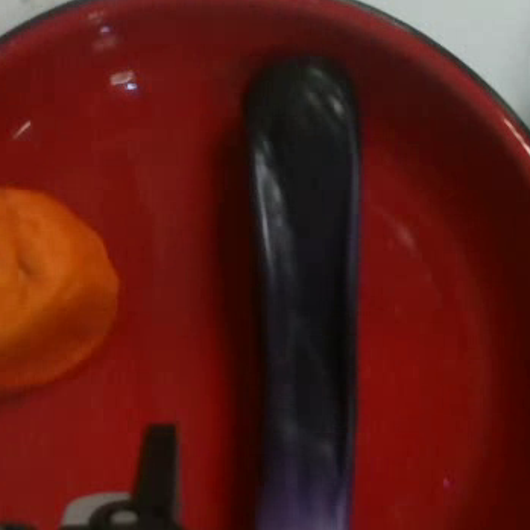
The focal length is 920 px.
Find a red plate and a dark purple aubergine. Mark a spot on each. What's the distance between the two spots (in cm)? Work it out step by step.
Red plate: pixel (468, 363), depth ≈ 29.9 cm
Dark purple aubergine: pixel (304, 304), depth ≈ 29.1 cm
Difference across the image ≈ 5.7 cm
Depth difference = 29.9 − 29.1 = 0.8 cm
Straight-line distance = √(difference across the image² + depth difference²) = √(5.7² + 0.8²) = 5.8 cm
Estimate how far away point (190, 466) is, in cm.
30.3
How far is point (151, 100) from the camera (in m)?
0.316
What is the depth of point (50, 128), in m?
0.315
